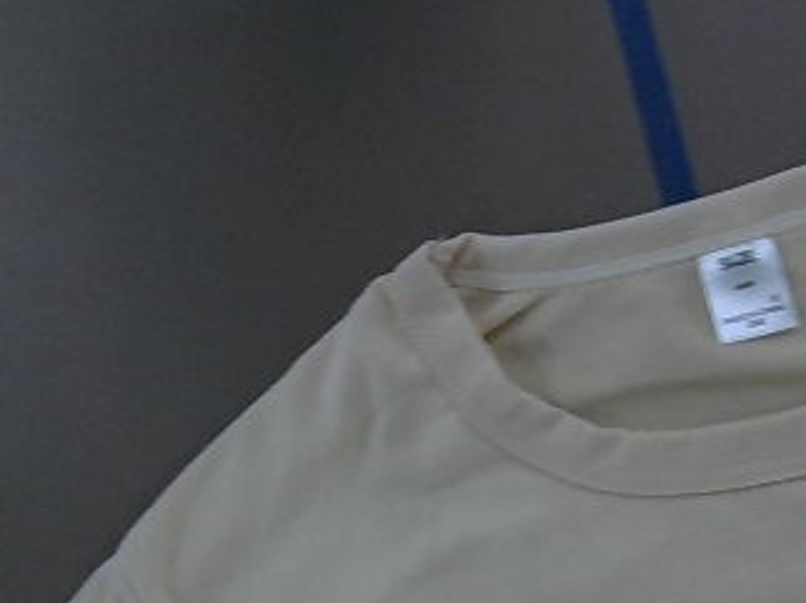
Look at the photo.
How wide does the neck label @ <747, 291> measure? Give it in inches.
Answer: Maybe 0.9 inches.
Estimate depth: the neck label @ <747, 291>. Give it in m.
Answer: Depth: 0.312 meters.
